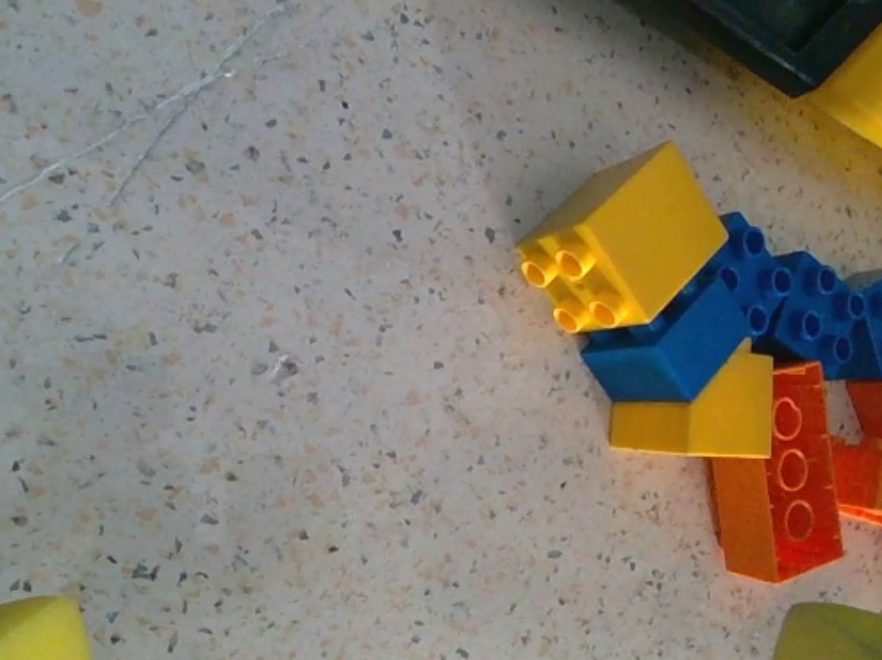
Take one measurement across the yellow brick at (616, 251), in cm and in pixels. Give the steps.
Physical size ≈ 4.9 cm
Edges: (555, 308), (695, 181)
Size in pixels = √((695 - 555)² + (308 - 181)²) = 189 px
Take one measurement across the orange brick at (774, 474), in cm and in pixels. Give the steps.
Physical size ≈ 3.7 cm
Edges: (712, 482), (831, 468)
Size in pixels = √((831 - 712)² + (482 - 468)²) = 120 px
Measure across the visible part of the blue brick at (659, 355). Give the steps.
Physical size ≈ 4.2 cm
Edges: (601, 386), (741, 314)
Size in pixels = √((741 - 601)² + (386 - 314)²) = 157 px
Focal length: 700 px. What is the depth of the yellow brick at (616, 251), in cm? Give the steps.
Distance = focal length × physical size / size in pixels = 700 × 4.9 / 189 = 18.1 cm
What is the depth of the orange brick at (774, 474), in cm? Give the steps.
Distance = focal length × physical size / size in pixels = 700 × 3.7 / 120 = 21.6 cm
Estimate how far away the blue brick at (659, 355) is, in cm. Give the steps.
Distance = focal length × physical size / size in pixels = 700 × 4.2 / 157 = 18.7 cm
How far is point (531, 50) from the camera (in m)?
0.20
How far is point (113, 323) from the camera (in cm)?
15.3
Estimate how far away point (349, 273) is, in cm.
17.6
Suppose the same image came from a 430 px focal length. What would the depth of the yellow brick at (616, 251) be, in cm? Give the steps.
Distance = focal length × physical size / size in pixels = 430 × 4.9 / 189 = 11.1 cm
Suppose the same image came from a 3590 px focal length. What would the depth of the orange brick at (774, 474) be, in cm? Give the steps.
Distance = focal length × physical size / size in pixels = 3590 × 3.7 / 120 = 110.7 cm
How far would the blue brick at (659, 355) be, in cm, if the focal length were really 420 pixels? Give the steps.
Distance = focal length × physical size / size in pixels = 420 × 4.2 / 157 = 11.2 cm
